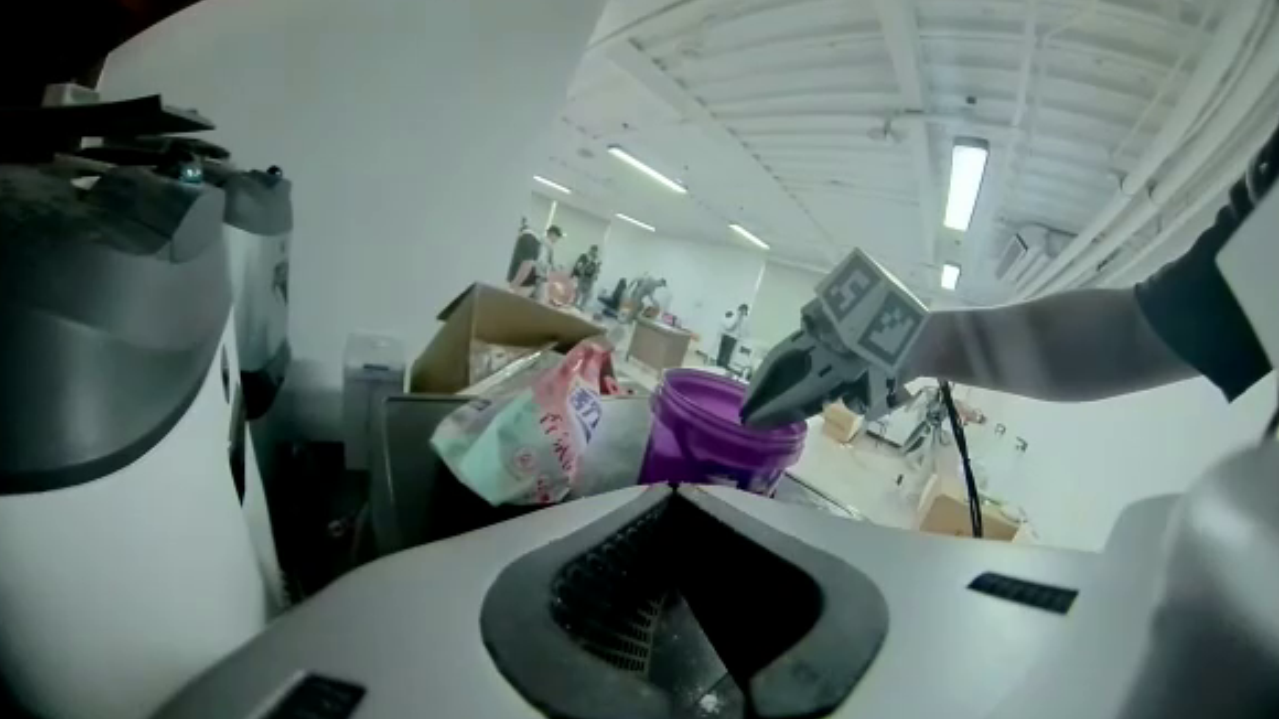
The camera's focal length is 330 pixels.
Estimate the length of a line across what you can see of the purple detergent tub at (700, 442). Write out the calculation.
True size ≈ 14.0 cm
Edges: (654, 424), (800, 445)
Apparent size = √((800 − 654)² + (445 − 424)²) = 148 px
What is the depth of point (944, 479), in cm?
208.2
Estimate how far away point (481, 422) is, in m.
0.280
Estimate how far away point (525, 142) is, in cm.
120.0
